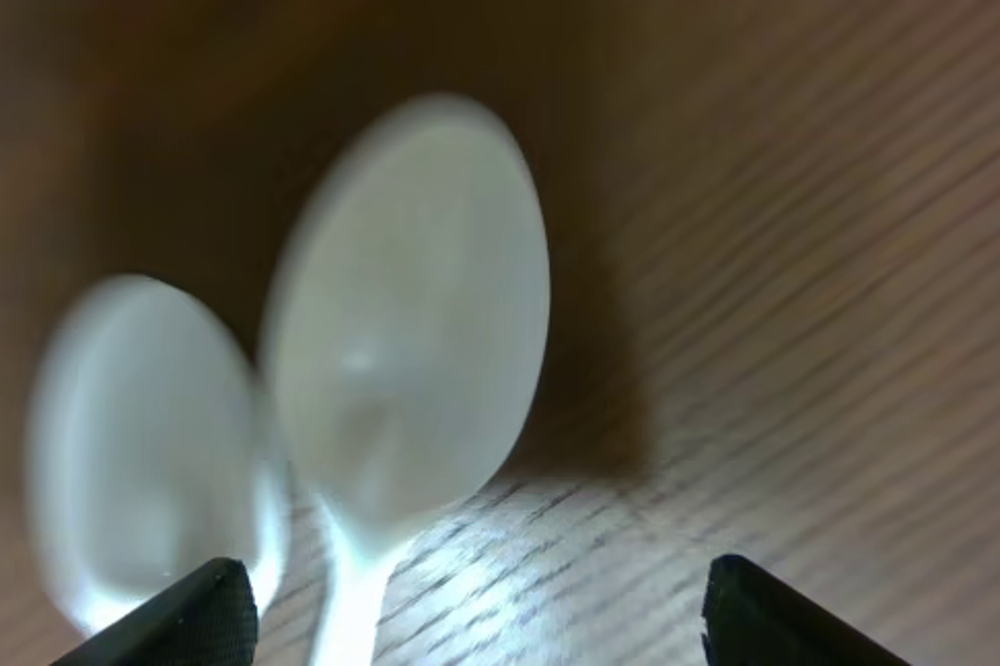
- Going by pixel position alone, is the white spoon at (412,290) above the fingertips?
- Yes.
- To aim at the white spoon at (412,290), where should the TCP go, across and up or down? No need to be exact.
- Left by 9 millimeters, up by 37 millimeters.
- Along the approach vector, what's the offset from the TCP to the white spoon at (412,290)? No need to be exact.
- Around 33 millimeters.
